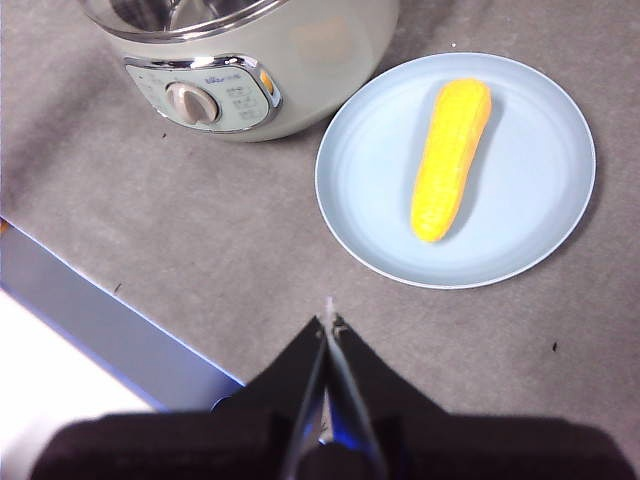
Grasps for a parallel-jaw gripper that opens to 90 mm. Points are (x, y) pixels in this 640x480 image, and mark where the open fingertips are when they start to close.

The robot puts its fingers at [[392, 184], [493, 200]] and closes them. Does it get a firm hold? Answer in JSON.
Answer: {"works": true}

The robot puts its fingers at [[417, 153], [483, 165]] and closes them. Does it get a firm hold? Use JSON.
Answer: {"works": true}

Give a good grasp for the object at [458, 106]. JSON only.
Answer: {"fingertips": [[411, 161], [484, 175]]}

